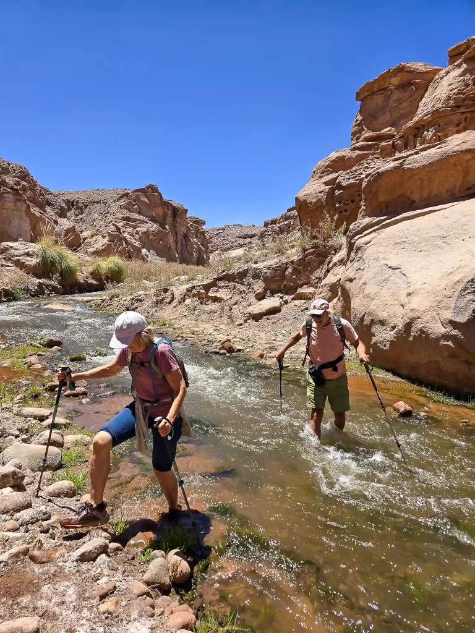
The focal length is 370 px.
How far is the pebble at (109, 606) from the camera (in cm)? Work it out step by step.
Edges: (97, 606), (120, 606)
Actual size ~ 13.4 cm
Size in the image = 120 - 97 = 23 px
Distance = focal length * actual size / size in the image = 370 * 13.4 / 23 = 215.6 cm
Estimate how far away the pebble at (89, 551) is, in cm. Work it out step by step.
Edges: (72, 562), (105, 538)
Actual size ~ 27.6 cm
Size in the image = sqrt((105 - 72)**2 + (562 - 538)**2) = 41 px
Distance = focal length * actual size / size in the image = 370 * 27.6 / 41 = 249.1 cm
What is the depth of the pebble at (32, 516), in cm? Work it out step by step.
Edges: (15, 520), (49, 510)
Actual size ~ 28.1 cm
Size in the image = sqrt((49 - 15)**2 + (520 - 510)**2) = 35 px
Distance = focal length * actual size / size in the image = 370 * 28.1 / 35 = 297.1 cm
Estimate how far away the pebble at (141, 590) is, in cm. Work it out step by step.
Edges: (128, 583), (152, 597)
Actual size ~ 17.9 cm
Size in the image = sqrt((152 - 128)**2 + (597 - 583)**2) = 28 px
Distance = focal length * actual size / size in the image = 370 * 17.9 / 28 = 236.5 cm
